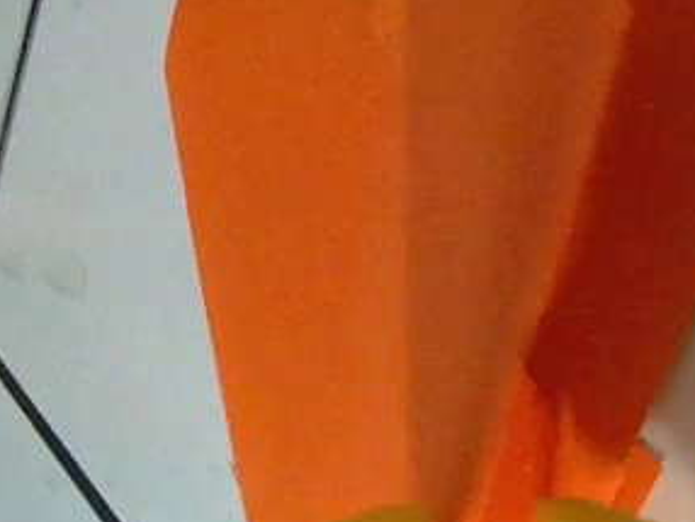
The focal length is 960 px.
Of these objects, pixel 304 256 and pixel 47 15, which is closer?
pixel 304 256

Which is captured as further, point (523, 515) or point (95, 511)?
point (95, 511)

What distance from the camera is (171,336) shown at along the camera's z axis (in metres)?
0.156

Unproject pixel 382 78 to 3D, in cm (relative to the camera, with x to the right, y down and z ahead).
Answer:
(0.4, -2.2, 11.7)

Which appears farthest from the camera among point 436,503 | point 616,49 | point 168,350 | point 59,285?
point 59,285

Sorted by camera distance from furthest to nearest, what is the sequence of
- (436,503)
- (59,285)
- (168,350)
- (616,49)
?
(59,285) → (168,350) → (436,503) → (616,49)

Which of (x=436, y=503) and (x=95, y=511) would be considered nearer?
(x=436, y=503)

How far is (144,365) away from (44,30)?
0.068 m

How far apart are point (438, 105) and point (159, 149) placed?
0.062m

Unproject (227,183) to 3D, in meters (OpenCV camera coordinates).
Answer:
(-0.017, -0.012, 0.143)

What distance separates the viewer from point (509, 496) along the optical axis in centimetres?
10.4

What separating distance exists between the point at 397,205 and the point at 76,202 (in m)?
0.081

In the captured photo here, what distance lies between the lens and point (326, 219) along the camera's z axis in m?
0.127

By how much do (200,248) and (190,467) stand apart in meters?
0.034

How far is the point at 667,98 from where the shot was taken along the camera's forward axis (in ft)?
0.291

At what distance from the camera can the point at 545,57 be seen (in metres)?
0.098

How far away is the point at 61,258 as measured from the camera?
0.181m

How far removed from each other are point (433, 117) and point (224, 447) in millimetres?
64

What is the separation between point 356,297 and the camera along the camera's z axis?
0.123m

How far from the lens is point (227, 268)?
0.470 feet

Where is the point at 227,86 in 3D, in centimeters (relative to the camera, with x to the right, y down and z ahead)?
(-1.7, -2.6, 14.2)

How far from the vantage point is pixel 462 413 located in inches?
4.30

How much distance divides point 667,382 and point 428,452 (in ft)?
0.104
